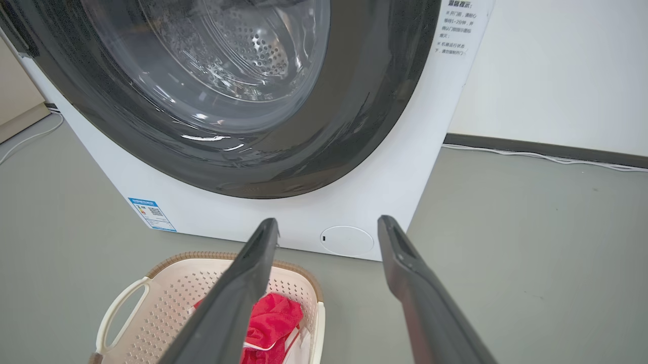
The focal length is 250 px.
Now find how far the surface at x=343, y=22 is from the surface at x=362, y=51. 3.5 centimeters
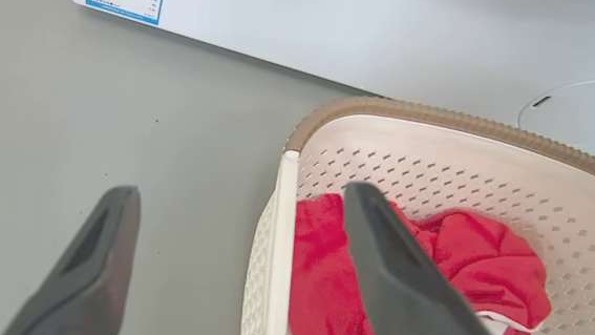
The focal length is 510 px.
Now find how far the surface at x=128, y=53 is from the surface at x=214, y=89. 8.7 centimeters
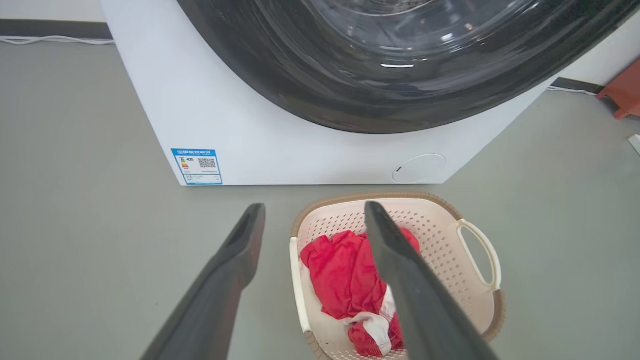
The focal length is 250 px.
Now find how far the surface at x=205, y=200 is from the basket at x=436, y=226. 44.4 centimeters
